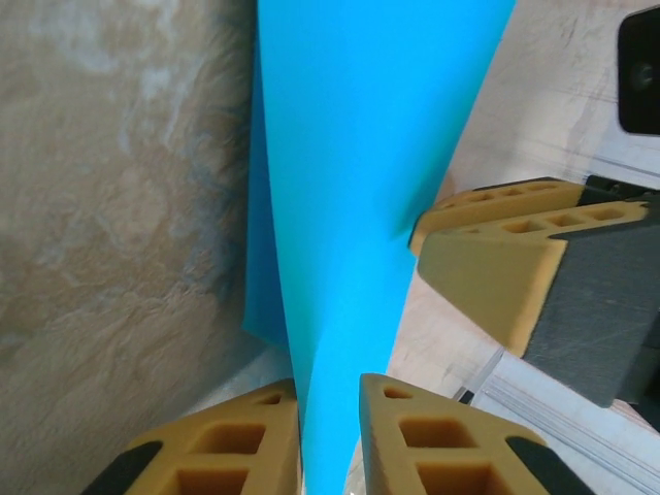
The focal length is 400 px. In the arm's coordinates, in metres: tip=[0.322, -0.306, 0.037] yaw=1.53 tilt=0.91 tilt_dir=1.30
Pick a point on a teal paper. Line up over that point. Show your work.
Teal paper: at (372, 81)
Spot straight below the gripper: (268, 348)
Offset right in the picture: about 0.034 m
Offset up in the picture: about 0.060 m
Picture right, in the arm's axes = (cos(yaw), sin(yaw)) = (cos(1.53), sin(1.53)) = (0.041, 0.999)
Picture up, in the arm's axes = (-sin(yaw), cos(yaw)) = (-0.999, 0.041)
Move = offset right * picture right + offset up * picture up = 0.034 * (0.041, 0.999) + 0.060 * (-0.999, 0.041) = (-0.059, 0.036) m
Goal = tip + move = (0.322, -0.306) + (-0.059, 0.036) = (0.263, -0.270) m
Length of the move = sqrt((-0.059)^2 + 0.036^2) = 0.069 m
Lined up already (within 0.02 m)? 0.069 >= 0.02, so no
